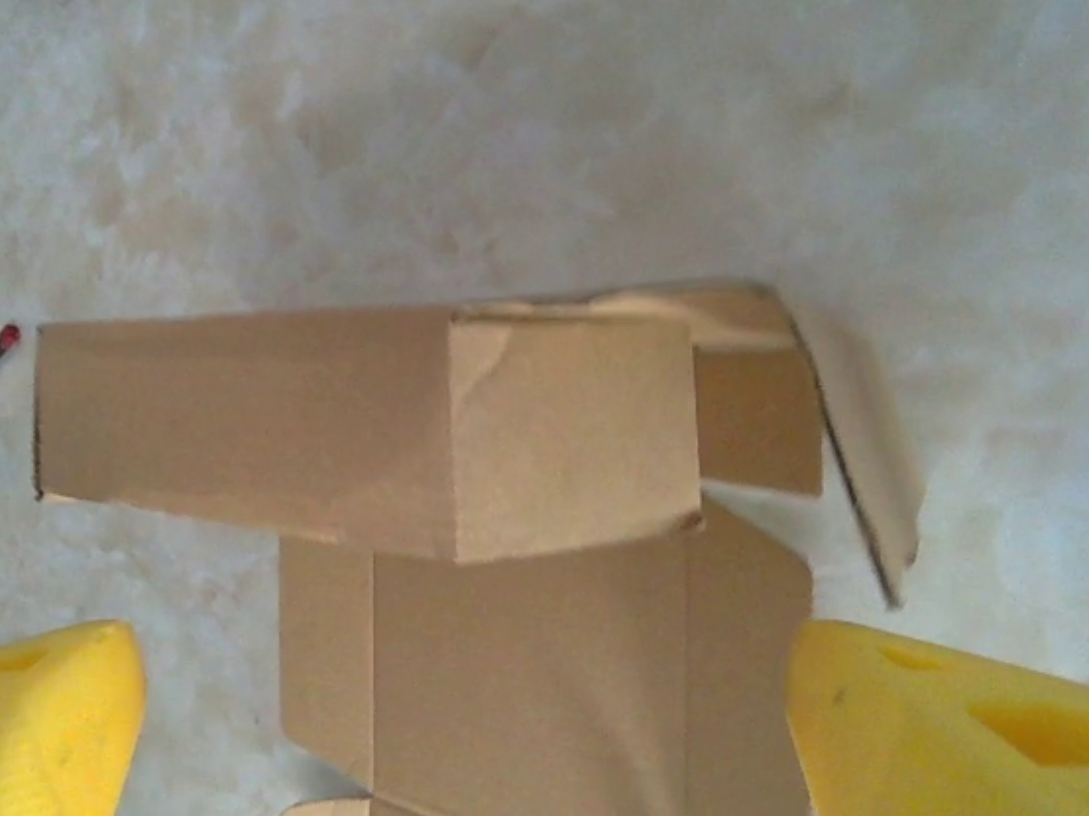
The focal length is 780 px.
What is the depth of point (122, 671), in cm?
8.9
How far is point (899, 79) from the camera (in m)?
0.24
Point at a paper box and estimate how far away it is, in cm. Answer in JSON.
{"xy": [474, 433], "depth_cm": 14.8}
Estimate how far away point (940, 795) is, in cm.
6.6
